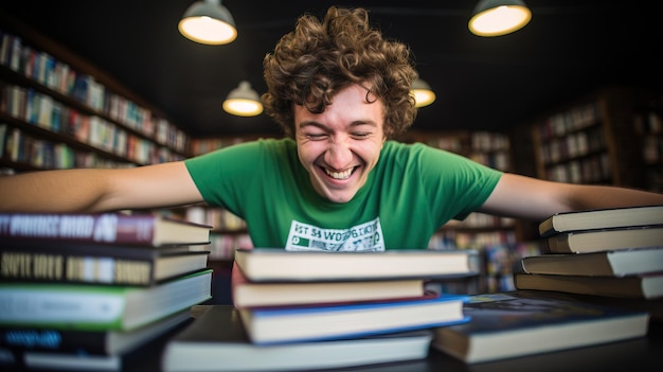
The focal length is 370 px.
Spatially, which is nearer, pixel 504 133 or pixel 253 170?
pixel 253 170

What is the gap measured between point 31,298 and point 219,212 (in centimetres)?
547

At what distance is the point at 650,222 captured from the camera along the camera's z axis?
51 cm

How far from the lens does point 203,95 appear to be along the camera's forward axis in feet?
15.3

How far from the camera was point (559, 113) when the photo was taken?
5.17 metres

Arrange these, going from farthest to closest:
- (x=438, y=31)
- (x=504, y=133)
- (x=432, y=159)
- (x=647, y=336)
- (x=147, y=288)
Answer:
(x=504, y=133) → (x=438, y=31) → (x=432, y=159) → (x=647, y=336) → (x=147, y=288)

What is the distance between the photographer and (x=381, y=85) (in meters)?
0.85

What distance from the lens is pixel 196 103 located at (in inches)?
192

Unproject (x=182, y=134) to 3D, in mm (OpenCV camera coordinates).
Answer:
(-2258, -787, 5672)

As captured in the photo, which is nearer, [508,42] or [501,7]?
[501,7]

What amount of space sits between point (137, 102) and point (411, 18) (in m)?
3.29

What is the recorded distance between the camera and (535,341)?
0.36 meters

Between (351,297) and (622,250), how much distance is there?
0.33m

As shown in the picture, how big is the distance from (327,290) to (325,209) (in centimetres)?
61

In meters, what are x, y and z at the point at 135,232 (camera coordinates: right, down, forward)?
(-0.18, 0.04, 0.35)

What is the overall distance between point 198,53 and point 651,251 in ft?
12.7

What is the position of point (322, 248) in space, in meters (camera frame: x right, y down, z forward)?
(-0.02, 0.15, 0.91)

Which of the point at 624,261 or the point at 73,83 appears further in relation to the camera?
the point at 73,83

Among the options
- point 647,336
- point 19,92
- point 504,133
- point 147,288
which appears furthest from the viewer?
point 504,133

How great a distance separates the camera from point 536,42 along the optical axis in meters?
3.63

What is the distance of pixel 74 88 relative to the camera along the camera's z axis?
3.42 meters

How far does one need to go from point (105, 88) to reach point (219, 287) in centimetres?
356

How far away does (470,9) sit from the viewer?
3.07 m
